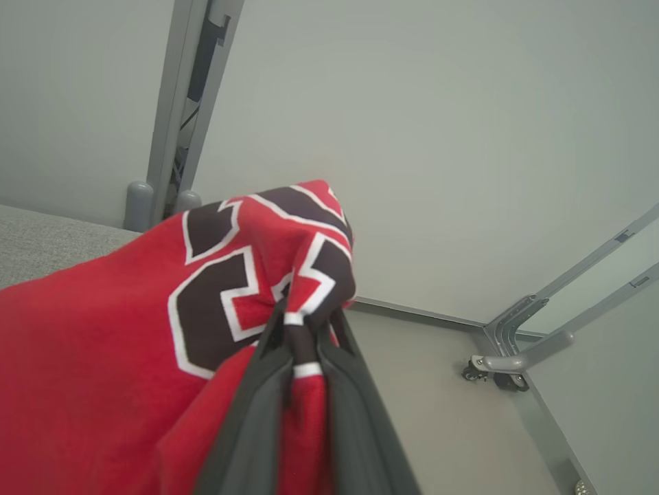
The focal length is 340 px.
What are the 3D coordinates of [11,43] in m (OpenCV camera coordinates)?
(-0.378, -0.245, 0.377)

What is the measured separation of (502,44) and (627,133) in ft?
1.010

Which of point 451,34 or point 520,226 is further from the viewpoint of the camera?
point 520,226

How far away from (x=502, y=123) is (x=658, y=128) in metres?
0.293

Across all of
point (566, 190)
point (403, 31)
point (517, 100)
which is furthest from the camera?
point (566, 190)

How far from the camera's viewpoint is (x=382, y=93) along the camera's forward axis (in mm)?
525

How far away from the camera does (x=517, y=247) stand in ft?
2.555

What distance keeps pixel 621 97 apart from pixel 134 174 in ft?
2.561

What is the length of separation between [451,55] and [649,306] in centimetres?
70.3

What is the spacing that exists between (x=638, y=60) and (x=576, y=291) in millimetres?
559

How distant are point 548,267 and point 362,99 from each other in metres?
0.624

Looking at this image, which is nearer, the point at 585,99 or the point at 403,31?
the point at 403,31

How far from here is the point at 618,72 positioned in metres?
0.551

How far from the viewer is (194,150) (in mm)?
513

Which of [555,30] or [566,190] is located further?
[566,190]

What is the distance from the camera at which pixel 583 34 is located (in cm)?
50.9

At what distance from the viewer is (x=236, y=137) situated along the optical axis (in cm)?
51.9

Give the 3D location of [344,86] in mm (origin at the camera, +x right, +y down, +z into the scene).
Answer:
(20, -231, 509)

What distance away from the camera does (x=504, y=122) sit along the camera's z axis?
583 millimetres

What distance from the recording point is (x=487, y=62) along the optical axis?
520 millimetres

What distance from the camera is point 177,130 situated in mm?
488

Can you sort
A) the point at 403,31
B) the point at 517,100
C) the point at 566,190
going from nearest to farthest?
the point at 403,31 → the point at 517,100 → the point at 566,190

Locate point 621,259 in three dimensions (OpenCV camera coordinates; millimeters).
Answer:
(691, 30, 838)
